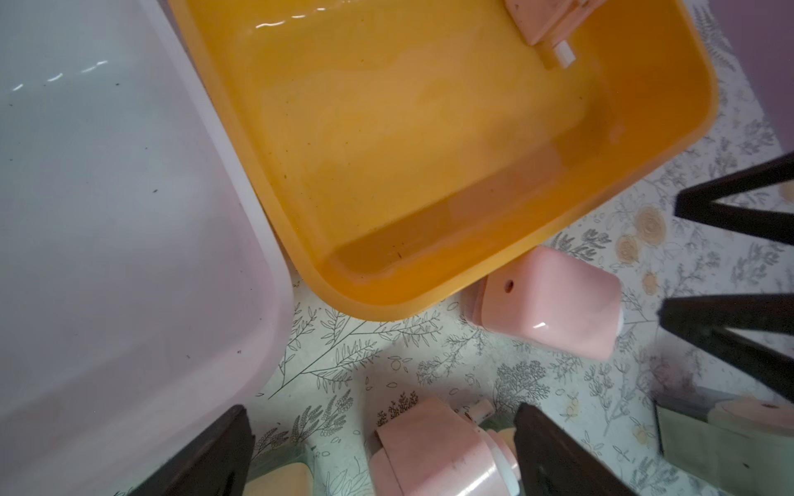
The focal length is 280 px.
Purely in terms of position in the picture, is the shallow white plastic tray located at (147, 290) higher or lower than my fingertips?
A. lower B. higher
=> B
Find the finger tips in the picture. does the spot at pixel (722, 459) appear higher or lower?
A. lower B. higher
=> A
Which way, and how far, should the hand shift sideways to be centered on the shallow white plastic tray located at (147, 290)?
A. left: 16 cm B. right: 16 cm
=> A
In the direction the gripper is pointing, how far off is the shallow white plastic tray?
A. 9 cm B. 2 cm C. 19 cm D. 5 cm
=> A
